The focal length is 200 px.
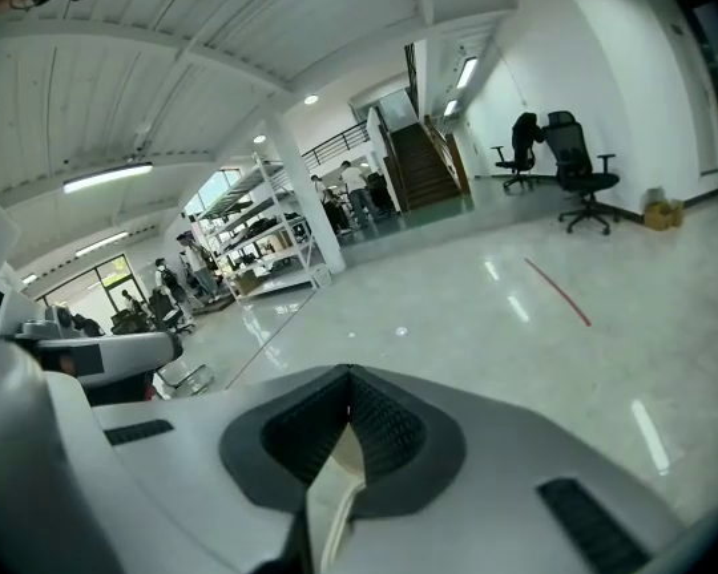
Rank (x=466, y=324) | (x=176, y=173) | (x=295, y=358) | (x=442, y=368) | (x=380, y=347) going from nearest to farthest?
(x=442, y=368) → (x=466, y=324) → (x=380, y=347) → (x=295, y=358) → (x=176, y=173)

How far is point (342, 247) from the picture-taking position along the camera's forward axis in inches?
120.89

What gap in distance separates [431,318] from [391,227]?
2142 millimetres

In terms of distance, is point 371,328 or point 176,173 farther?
point 176,173

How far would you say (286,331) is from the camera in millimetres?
1919

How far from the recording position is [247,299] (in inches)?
145.63

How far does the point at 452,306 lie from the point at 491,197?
7.524ft

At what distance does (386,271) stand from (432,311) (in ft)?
3.52

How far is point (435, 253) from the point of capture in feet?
7.44

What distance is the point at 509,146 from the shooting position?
9.399 ft

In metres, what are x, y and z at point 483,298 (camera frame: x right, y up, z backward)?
(0.844, -0.087, -1.256)

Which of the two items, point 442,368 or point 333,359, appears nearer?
point 442,368

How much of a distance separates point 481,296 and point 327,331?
1.21m

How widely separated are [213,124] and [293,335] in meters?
3.15

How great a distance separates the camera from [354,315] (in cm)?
173.2

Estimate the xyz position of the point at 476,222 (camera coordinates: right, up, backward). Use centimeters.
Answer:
(149.3, 79.0, -226.3)

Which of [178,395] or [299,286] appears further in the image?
[299,286]

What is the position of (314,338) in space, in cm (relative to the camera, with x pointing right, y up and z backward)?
(-36.8, -43.1, -163.8)

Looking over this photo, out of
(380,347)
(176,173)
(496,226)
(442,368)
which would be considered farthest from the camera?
(176,173)

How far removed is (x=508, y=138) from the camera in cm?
278.1

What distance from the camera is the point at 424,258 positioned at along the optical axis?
2.27m

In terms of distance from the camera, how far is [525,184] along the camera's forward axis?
2.48 m

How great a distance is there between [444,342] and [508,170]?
4.86 metres
